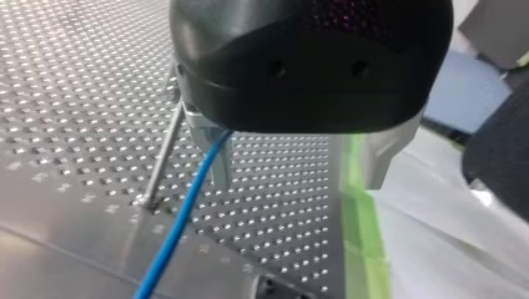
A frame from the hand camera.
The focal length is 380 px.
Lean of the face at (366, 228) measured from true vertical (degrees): 90 deg
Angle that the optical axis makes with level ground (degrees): 29 deg
